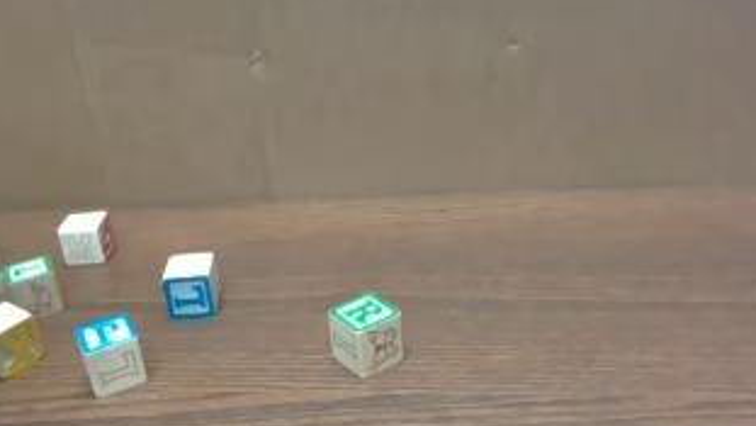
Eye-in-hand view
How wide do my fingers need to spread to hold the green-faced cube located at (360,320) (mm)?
39 millimetres, roughly.

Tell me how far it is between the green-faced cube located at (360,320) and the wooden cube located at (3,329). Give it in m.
0.207 metres or so.

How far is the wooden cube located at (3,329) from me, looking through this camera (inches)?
Roughly 17.9 inches from the viewpoint.

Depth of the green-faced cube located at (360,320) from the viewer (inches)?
Depth: 16.4 inches.

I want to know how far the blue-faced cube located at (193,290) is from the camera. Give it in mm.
Depth: 490 millimetres.

